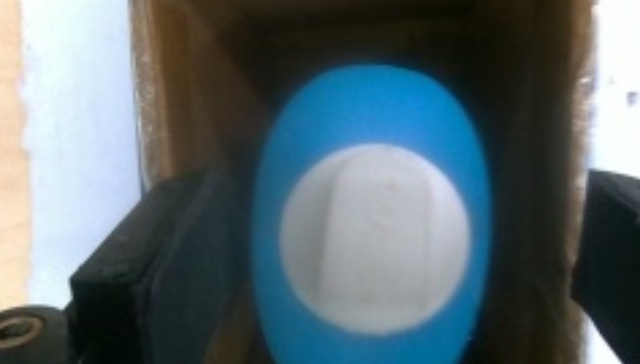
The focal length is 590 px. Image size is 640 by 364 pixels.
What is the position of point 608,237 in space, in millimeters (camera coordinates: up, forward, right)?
(-9, 89, 45)

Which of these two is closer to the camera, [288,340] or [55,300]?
[288,340]

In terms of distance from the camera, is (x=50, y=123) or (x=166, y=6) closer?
(x=166, y=6)

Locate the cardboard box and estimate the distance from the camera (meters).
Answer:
[530, 47], 0.155 meters

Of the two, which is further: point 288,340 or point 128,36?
point 128,36

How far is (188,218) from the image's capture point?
0.085 m

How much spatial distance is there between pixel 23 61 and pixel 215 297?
0.267 m

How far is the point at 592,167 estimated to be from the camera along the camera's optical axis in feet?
0.934

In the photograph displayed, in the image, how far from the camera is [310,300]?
0.331 feet

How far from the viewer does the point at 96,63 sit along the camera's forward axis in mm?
305

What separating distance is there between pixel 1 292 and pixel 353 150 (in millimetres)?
310

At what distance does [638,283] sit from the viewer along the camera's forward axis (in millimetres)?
82

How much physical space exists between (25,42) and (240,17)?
0.507ft

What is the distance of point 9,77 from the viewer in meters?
0.324

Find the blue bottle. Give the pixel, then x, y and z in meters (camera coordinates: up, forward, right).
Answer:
[375, 237], at (-0.009, 0.094, 0.009)

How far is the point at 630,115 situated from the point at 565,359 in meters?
0.193

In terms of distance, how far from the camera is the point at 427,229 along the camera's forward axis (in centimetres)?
9.5

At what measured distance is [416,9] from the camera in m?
0.242

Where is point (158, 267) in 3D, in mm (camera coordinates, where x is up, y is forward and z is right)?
(-10, 73, -20)
